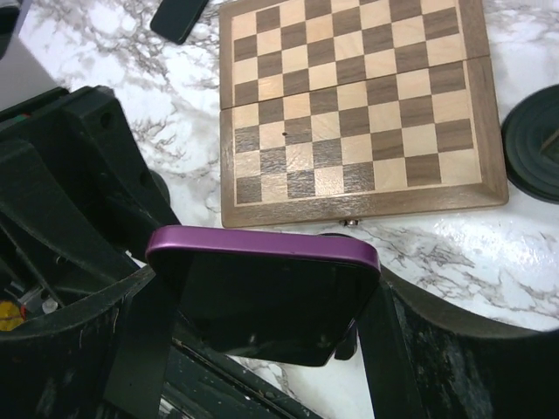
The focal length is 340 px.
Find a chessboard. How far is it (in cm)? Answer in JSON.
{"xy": [360, 104], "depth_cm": 35.8}
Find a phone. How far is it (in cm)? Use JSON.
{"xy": [278, 297], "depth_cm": 12.1}
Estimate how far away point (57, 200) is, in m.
0.137
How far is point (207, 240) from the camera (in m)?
0.098
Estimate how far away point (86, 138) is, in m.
0.146
